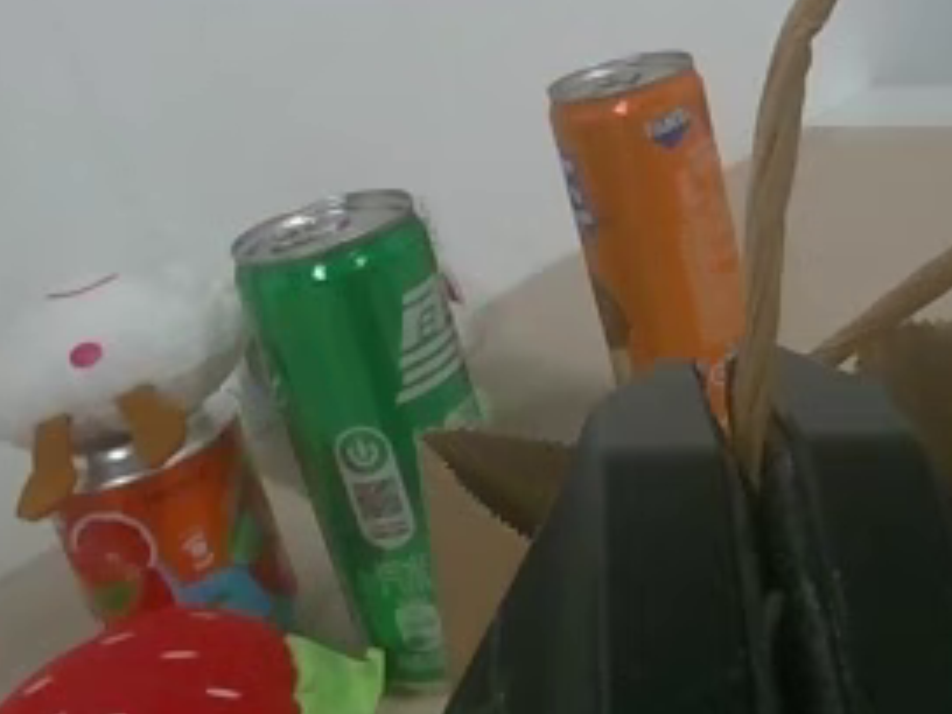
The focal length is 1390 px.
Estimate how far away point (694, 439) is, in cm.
7.8
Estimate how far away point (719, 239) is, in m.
0.492
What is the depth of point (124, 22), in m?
0.571
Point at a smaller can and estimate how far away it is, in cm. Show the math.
Location: (183, 530)
Edges: (77, 573), (271, 511)
Size in the image = sqrt((271 - 77)^2 + (573 - 511)^2) = 204 px
Physical size: about 6.0 cm
Distance from the camera = focal length * physical size / size in the image = 1390 * 6.0 / 204 = 40.9 cm
